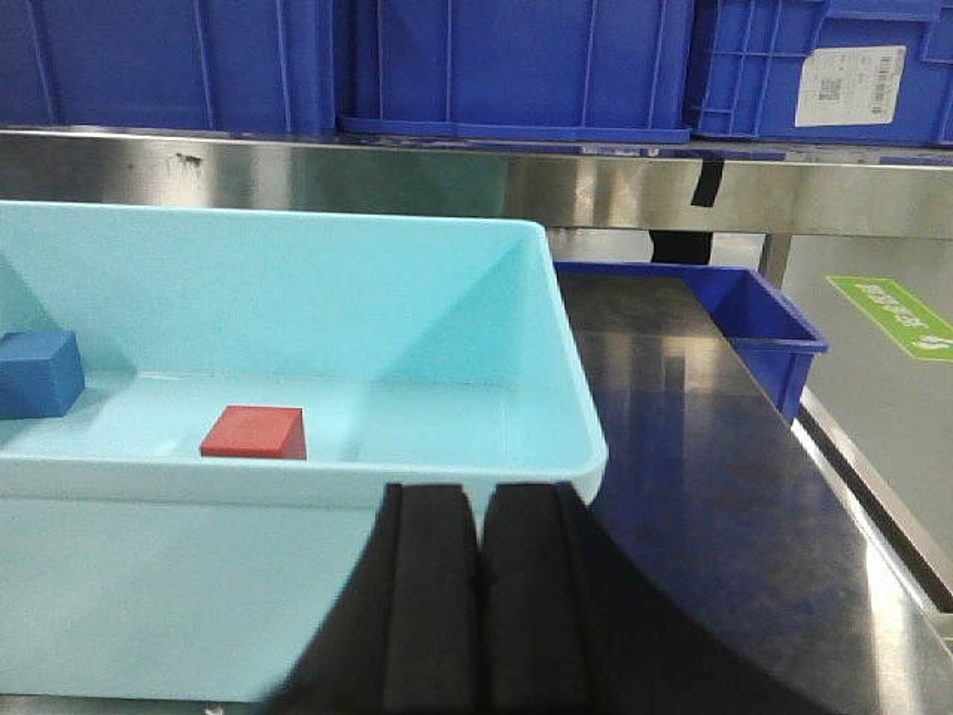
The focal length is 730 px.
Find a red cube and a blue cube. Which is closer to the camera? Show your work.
Red cube: pixel (253, 432), depth ≈ 32.1 cm
Blue cube: pixel (39, 373), depth ≈ 37.7 cm
Depths: 32.1 < 37.7
Answer: red cube
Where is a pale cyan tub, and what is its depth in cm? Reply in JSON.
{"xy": [149, 596], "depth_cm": 21.6}
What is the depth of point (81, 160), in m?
0.584
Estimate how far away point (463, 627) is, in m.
0.080
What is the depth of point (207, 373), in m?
0.438
